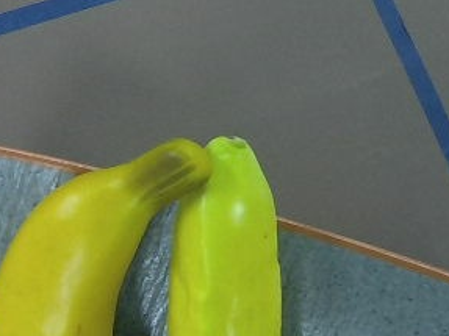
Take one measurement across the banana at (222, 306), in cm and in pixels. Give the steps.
Real size: about 3.8 cm
Edge pixels: (167, 308), (280, 304)
Size in the image = sqrt((280 - 167)^2 + (308 - 304)^2) = 113 px
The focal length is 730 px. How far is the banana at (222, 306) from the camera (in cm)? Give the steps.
Distance from the camera = focal length * real size / size in the image = 730 * 3.8 / 113 = 24.5 cm
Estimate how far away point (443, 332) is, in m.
0.27
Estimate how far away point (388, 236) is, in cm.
33.5
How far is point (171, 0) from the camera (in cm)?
34.9
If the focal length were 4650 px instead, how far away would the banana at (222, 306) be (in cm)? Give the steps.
Distance from the camera = focal length * real size / size in the image = 4650 * 3.8 / 113 = 156.4 cm
